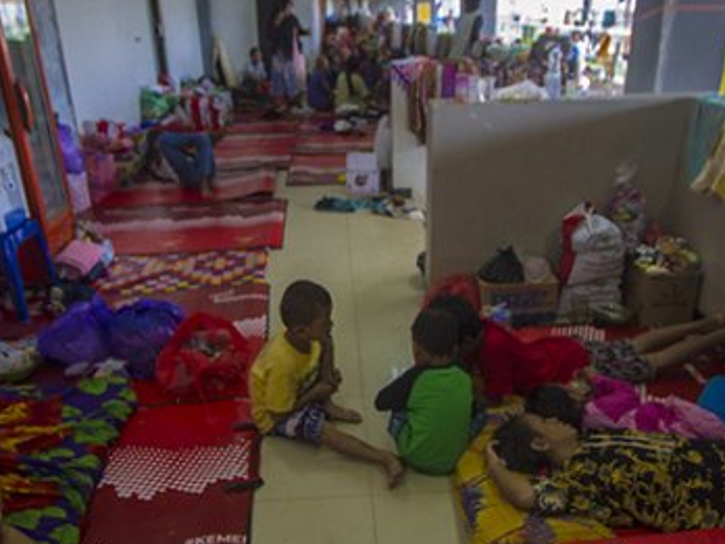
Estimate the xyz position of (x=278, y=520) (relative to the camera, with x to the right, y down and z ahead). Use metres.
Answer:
(-0.30, 0.89, 2.36)

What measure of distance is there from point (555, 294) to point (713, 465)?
168 cm

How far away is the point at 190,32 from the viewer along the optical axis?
12.1m

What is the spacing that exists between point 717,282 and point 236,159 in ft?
18.9

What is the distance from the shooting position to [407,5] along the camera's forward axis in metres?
22.4

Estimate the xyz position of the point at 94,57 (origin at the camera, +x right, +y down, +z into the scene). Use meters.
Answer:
(-2.85, -2.26, 7.53)

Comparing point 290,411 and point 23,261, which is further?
point 23,261

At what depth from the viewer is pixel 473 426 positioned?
2.70 metres

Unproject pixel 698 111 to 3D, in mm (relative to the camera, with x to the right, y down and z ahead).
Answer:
(1830, -855, 3744)

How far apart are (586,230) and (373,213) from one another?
8.26 ft

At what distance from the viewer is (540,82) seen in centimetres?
542

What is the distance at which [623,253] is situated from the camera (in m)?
3.79

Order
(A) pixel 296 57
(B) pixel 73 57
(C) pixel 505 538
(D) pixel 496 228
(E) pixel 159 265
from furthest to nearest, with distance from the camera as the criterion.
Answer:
(A) pixel 296 57 → (B) pixel 73 57 → (E) pixel 159 265 → (D) pixel 496 228 → (C) pixel 505 538

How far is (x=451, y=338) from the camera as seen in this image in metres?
2.57

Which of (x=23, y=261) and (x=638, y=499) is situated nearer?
(x=638, y=499)

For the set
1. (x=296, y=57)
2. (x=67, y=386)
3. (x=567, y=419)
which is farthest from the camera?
(x=296, y=57)

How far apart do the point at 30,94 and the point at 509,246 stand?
132 inches

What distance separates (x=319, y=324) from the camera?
2721 millimetres

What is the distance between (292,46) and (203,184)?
218 inches

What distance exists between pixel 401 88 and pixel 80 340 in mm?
3719

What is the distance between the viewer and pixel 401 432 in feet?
8.57

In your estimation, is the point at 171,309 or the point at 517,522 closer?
the point at 517,522

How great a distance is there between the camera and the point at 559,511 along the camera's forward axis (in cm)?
214
